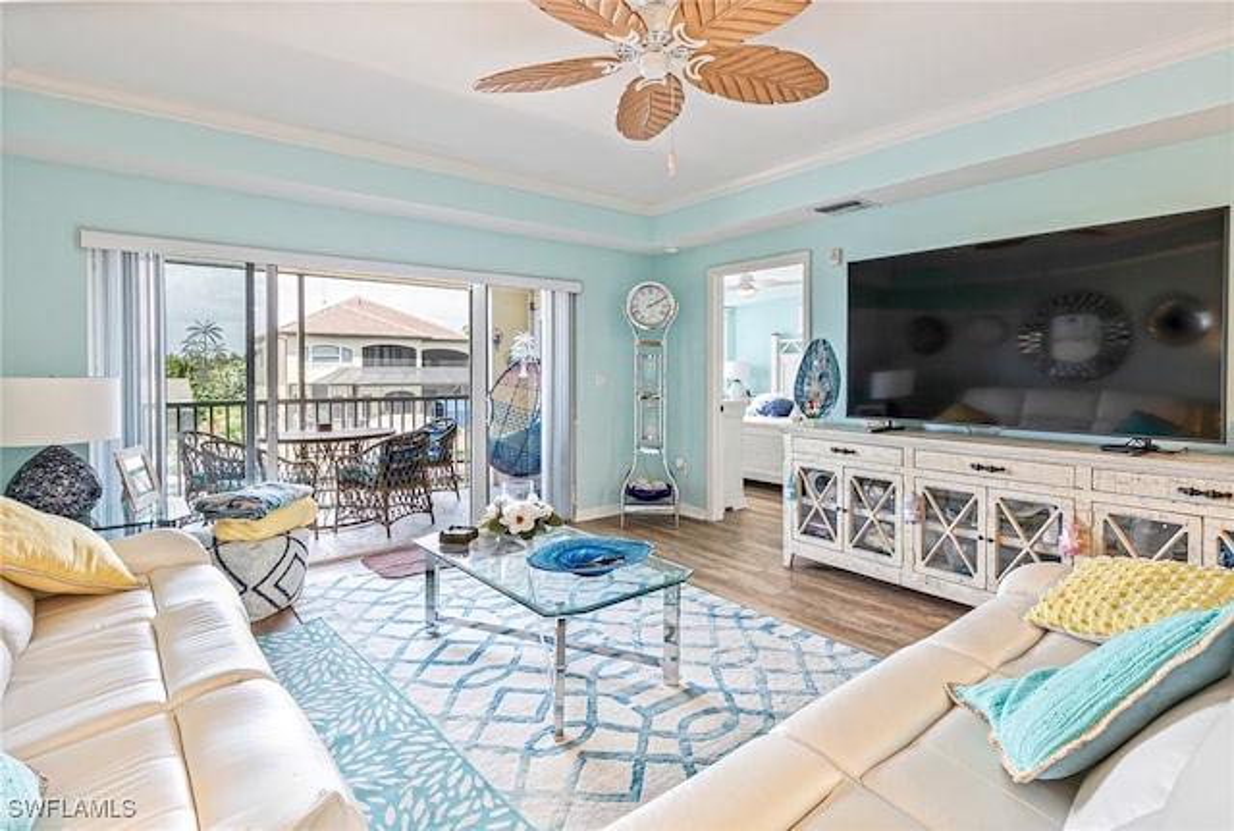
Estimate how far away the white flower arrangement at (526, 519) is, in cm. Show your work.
Opposite edges: (485, 511), (563, 523)
True size: about 36.0 cm
Size in the image = sqrt((563 - 485)^2 + (523 - 511)^2) = 79 px
Focal length: about 620 px
Distance from the camera = focal length * true size / size in the image = 620 * 36.0 / 79 = 282.5 cm
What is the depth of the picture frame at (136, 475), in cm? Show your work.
Opposite edges: (125, 447), (143, 509)
True size: about 32.5 cm
Size in the image = sqrt((143 - 125)^2 + (509 - 447)^2) = 65 px
Distance from the camera = focal length * true size / size in the image = 620 * 32.5 / 65 = 310.0 cm
